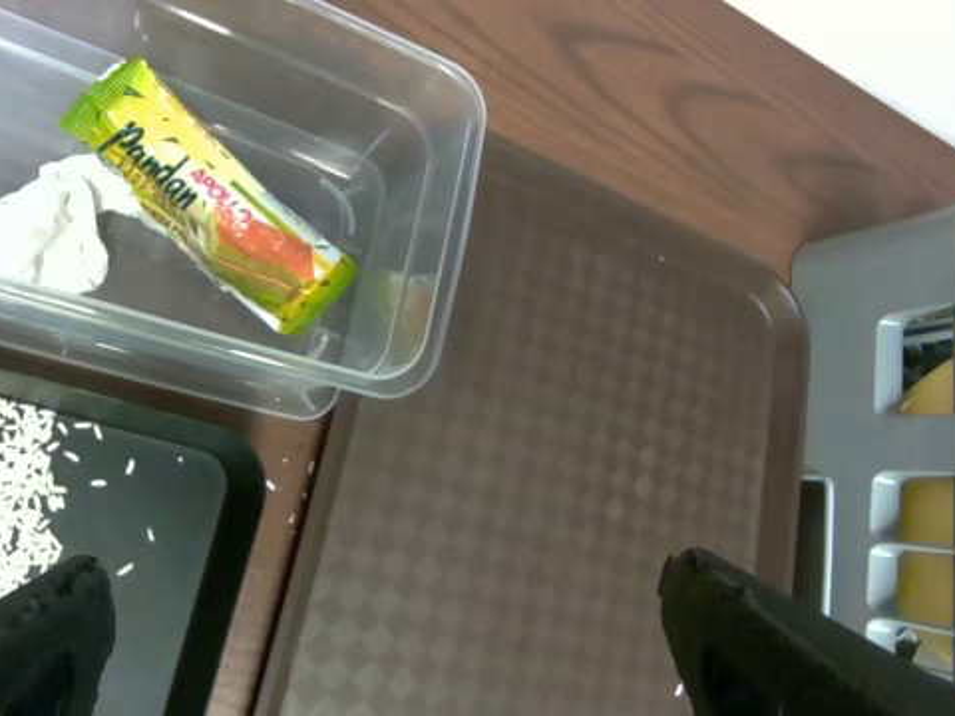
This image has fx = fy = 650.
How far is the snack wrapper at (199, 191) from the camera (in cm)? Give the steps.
Real size: about 13.3 cm
Opposite edges: (92, 87), (322, 309)
Size in the image = sqrt((322 - 92)^2 + (309 - 87)^2) = 320 px
Distance = focal length * real size / size in the image = 650 * 13.3 / 320 = 27.0 cm
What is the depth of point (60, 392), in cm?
27.3
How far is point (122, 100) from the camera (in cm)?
26.2
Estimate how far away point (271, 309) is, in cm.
29.4
